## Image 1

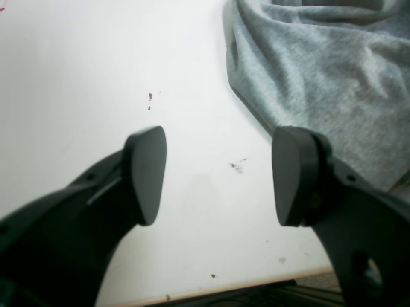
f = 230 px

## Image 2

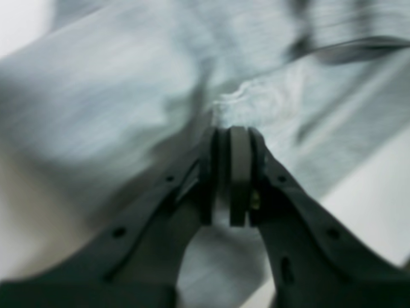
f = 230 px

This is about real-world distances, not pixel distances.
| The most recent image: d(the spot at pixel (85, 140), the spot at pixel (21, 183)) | 4.6 centimetres |
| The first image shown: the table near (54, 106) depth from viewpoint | 27.5 centimetres |
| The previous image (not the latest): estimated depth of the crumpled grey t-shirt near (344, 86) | 21.5 centimetres |
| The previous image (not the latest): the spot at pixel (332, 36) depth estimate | 22.8 centimetres |
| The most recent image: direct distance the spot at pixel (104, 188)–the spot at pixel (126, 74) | 6.5 centimetres |
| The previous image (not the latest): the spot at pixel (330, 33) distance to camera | 22.9 centimetres |
